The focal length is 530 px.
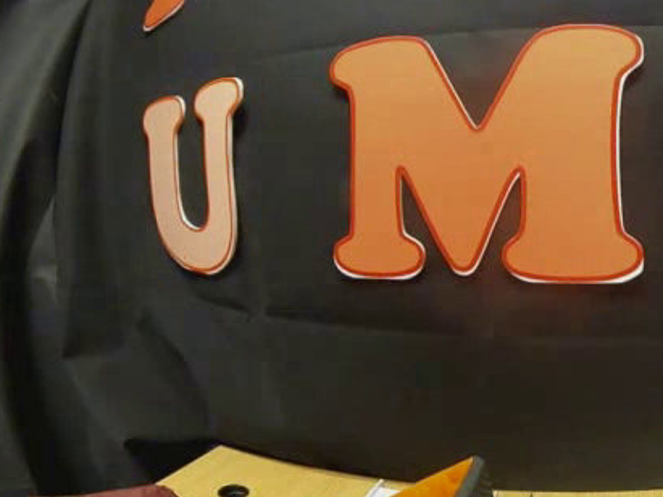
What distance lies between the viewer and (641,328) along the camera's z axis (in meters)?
0.468

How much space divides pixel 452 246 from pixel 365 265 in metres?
0.116

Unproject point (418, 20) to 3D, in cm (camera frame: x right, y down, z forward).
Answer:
(7.5, -28.8, 53.8)

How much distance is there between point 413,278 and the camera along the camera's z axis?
590mm

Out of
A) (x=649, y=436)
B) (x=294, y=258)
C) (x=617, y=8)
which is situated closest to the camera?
(x=617, y=8)

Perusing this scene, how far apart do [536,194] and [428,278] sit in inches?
6.50

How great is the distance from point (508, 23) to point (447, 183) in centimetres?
20.4

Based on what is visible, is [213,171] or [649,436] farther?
[213,171]

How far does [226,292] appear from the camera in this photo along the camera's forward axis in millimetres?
775

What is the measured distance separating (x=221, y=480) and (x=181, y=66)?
28.36 inches

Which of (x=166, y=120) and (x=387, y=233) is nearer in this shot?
(x=387, y=233)

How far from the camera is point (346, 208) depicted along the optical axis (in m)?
0.620

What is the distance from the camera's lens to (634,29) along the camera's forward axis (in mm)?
407

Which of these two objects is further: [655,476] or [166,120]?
[166,120]

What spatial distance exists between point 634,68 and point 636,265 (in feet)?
0.747

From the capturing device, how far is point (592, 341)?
1.643 feet

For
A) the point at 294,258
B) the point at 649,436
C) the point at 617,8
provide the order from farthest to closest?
the point at 294,258 > the point at 649,436 > the point at 617,8

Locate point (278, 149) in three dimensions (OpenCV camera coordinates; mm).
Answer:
(-76, -137, 664)

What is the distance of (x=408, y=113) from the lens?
1.798 ft

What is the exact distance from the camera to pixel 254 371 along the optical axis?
2.591 ft

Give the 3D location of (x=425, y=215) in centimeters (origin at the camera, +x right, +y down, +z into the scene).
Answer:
(10.2, -4.0, 55.9)

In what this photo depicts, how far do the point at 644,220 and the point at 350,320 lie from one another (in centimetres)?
37.9

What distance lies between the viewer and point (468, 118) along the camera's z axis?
1.678 feet
